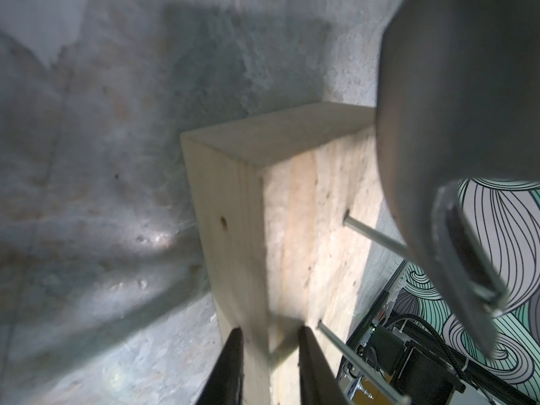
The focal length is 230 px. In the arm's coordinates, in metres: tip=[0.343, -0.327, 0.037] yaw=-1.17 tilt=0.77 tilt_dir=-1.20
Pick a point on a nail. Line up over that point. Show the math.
Nail: at (336, 342)
Spot straight below the gripper: (270, 335)
Offset right in the image: about 0.023 m
Offset up in the image: about -0.010 m
Image right, in the arm's axes = (cos(yaw), sin(yaw)) = (cos(-1.17), sin(-1.17)) = (0.390, -0.921)
Image up, in the arm's axes = (-sin(yaw), cos(yaw)) = (0.921, 0.390)
Move = offset right * image right + offset up * image up = 0.023 * (0.390, -0.921) + (-0.010) * (0.921, 0.390) = (0.000, -0.025) m
Goal = tip + move = (0.343, -0.327) + (0.000, -0.025) = (0.343, -0.352) m
Length of the move = sqrt(0.000^2 + (-0.025)^2) = 0.025 m
Lined up to begin with (within 0.02 m)? 0.025 >= 0.02, so no
